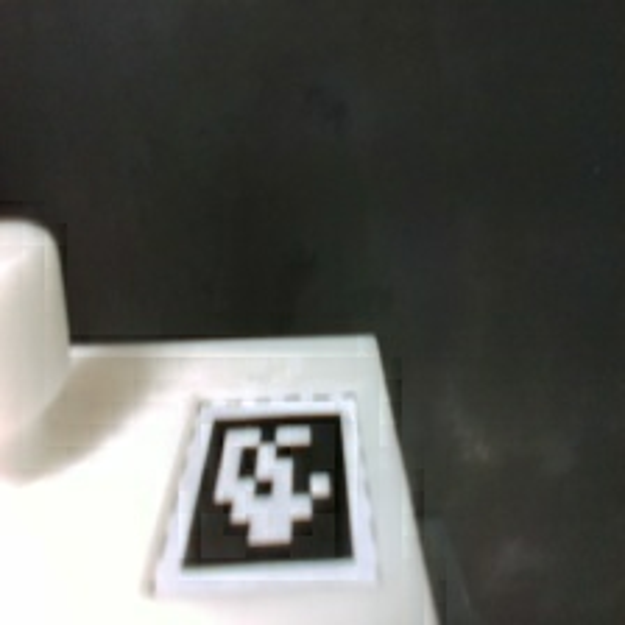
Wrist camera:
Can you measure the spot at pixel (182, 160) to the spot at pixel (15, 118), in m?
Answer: 0.054 meters
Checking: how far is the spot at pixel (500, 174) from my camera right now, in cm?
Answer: 14.0 centimeters
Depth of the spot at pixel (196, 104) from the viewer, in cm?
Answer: 13.9 centimeters
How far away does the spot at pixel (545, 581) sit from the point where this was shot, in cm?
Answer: 16.7 centimeters
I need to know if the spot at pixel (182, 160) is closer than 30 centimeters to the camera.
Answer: Yes
